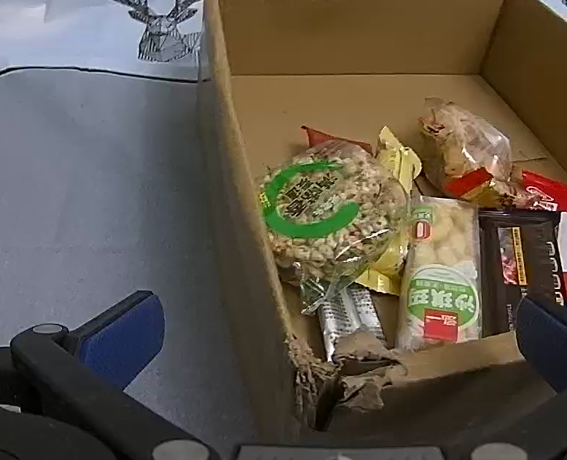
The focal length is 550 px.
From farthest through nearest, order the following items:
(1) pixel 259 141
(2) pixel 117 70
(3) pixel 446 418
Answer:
(2) pixel 117 70 → (1) pixel 259 141 → (3) pixel 446 418

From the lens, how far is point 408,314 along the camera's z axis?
0.272 m

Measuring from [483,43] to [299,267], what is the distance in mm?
337

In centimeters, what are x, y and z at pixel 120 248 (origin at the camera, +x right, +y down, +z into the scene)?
(-10.7, 1.4, 34.7)

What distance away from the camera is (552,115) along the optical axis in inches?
16.33

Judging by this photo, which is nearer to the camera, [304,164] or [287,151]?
[304,164]

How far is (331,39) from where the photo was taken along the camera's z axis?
44.8 centimetres

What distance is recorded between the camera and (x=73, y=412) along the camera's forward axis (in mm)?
75

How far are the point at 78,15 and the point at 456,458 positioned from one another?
0.625m

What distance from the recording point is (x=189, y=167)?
0.410m

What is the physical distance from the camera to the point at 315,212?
28.8 cm

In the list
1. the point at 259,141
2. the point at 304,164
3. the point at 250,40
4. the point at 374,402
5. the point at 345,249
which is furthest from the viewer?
the point at 250,40

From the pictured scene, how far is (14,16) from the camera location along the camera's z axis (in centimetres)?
54.2

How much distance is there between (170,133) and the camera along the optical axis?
43.5 cm

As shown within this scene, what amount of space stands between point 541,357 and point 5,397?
0.115m

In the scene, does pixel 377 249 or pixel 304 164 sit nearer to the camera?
pixel 377 249

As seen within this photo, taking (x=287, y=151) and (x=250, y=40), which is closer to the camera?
(x=287, y=151)

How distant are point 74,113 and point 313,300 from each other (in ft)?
0.928

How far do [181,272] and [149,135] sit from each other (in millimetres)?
142

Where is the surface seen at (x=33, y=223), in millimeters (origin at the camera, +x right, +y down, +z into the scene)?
(-175, -1, 351)

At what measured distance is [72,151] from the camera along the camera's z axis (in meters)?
0.403

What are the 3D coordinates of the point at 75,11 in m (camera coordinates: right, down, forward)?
(-0.248, -0.245, 0.562)

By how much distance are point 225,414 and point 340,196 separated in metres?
0.132
